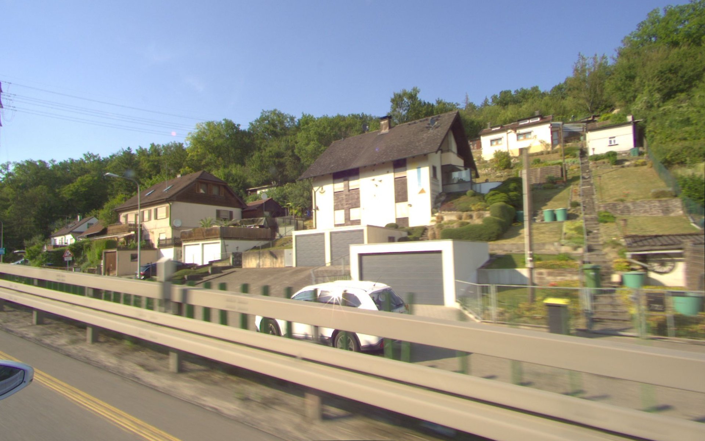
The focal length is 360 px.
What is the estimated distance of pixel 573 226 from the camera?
2451 cm

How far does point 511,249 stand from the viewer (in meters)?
20.7

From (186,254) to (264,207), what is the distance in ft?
39.9

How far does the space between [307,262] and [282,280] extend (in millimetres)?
3581

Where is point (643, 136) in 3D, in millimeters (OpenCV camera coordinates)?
(33649, -10071, 41711)

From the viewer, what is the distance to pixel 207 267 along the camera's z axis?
93.1ft

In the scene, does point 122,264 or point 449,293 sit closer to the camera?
point 449,293

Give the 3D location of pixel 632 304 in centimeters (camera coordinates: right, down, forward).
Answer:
(897, 238, 1157)

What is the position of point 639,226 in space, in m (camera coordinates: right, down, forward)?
(17.89, -0.06, 22.49)

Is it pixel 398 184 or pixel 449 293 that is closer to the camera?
pixel 449 293

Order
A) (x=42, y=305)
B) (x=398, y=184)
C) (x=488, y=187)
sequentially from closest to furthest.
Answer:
1. (x=42, y=305)
2. (x=398, y=184)
3. (x=488, y=187)

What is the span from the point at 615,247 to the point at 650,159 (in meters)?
25.5

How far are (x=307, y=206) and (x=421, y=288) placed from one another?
30.0 m

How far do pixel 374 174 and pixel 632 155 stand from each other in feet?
96.9

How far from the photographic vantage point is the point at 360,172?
32.5 metres

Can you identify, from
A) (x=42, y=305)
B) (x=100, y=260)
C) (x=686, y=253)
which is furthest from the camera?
(x=100, y=260)

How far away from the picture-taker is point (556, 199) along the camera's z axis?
31464 mm

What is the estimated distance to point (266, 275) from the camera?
75.8 feet

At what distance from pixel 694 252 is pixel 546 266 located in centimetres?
522

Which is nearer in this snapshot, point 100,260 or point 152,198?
point 100,260

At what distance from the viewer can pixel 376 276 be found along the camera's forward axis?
1669 cm

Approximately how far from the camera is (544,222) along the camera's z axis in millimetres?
27556

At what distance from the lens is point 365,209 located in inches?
1262
